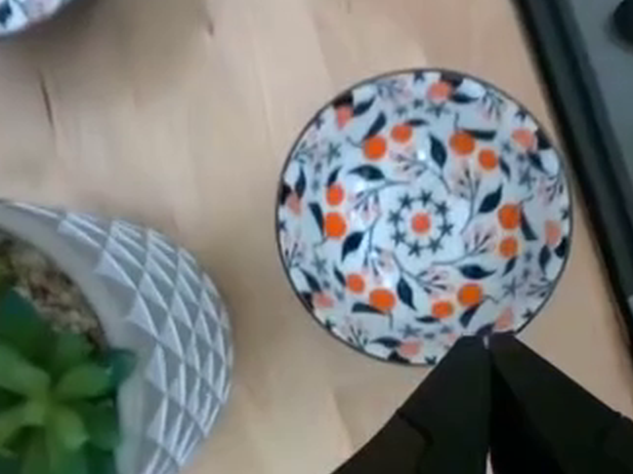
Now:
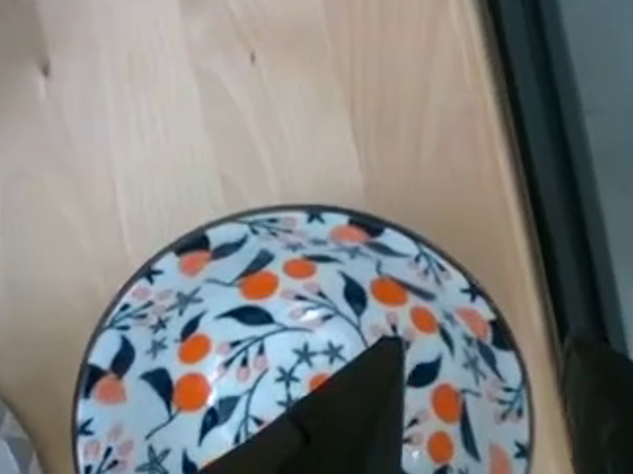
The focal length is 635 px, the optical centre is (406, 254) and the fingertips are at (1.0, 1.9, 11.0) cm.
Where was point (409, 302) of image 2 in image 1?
[476, 148]
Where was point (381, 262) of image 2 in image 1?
[458, 114]
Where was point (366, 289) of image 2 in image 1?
[446, 146]
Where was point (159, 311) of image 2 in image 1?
[319, 155]
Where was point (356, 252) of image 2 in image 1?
[441, 109]
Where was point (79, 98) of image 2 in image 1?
[234, 43]
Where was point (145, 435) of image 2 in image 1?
[312, 245]
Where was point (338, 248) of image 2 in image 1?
[430, 108]
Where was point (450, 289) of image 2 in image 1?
[506, 119]
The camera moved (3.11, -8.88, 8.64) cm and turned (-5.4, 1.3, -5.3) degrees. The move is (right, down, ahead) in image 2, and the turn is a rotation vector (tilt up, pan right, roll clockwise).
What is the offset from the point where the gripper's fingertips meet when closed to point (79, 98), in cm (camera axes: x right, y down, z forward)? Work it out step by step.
Same point in image 1: (234, 43)
Lens distortion: small
Corrected for the turn = (234, 43) rotated by (5.4, -1.3, 5.3) degrees = (236, -44)
Disparity in x = 236 − 79 = 157 px
Pixels from centre = 236 − 406 = -170 px
Depth = (focal length × move right − pixels from centre × move ahead) ÷ disparity = (635 × 3.11 − (-170) × 8.64) ÷ 157 = (1974.85 − (-1468.8)) ÷ 157 = 3443.65 ÷ 157 = 21.9 cm
Right of the camera ≈ -11.4 cm
Down from the camera ≈ -5.5 cm
Offset = (right, down, depth) − fingertips = (-11.4, -5.5, 21.9) − (1.0, 1.9, 11.0) = (-12.4, -7.4, 10.9) cm
Between the fingers? no
